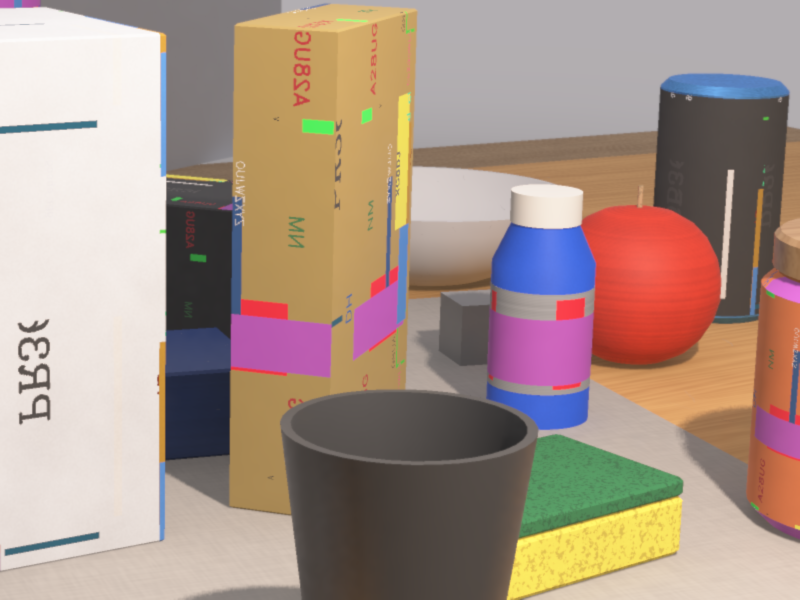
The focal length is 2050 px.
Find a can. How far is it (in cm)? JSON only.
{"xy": [726, 174], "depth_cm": 103.1}
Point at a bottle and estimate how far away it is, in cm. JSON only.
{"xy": [542, 309], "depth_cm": 84.2}
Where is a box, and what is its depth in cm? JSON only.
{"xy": [316, 222], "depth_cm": 71.3}
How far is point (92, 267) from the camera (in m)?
0.67
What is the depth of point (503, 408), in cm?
59.4
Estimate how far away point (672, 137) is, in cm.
104.2
